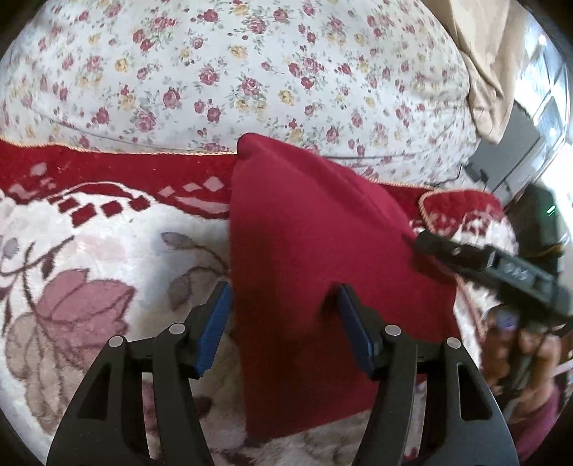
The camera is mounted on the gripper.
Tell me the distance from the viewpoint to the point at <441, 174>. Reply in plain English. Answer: Looking through the camera, the point at <441, 174> is about 49.9 cm away.
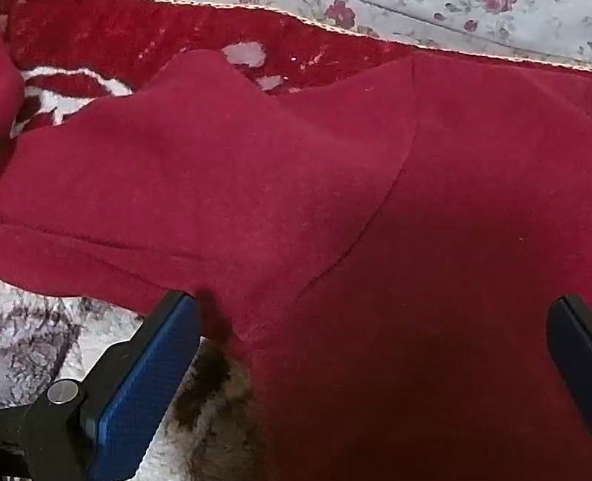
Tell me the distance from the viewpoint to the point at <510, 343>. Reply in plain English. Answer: Looking through the camera, the point at <510, 343> is about 13.0 cm away.
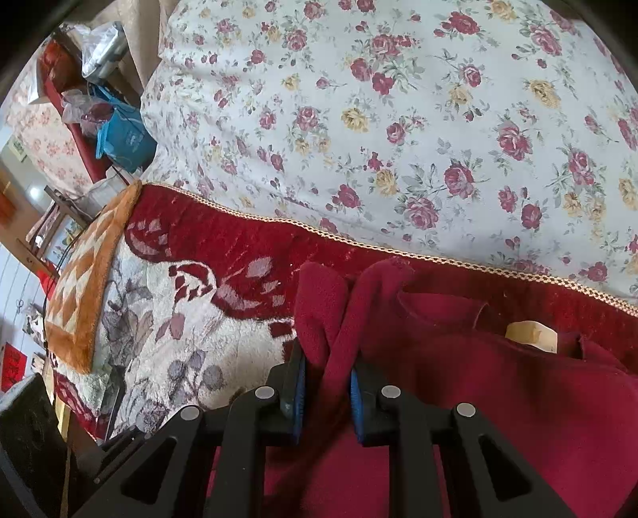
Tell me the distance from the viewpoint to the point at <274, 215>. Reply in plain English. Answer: Looking through the camera, the point at <274, 215> is about 32.3 cm away.
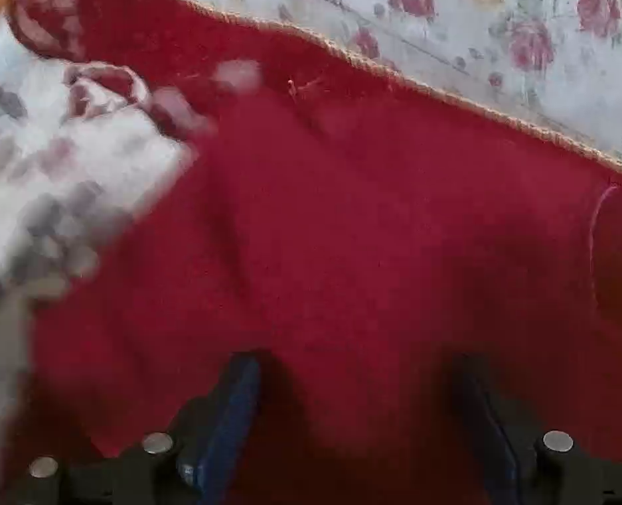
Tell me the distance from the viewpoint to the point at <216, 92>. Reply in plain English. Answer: Looking through the camera, the point at <216, 92> is about 22.7 cm away.
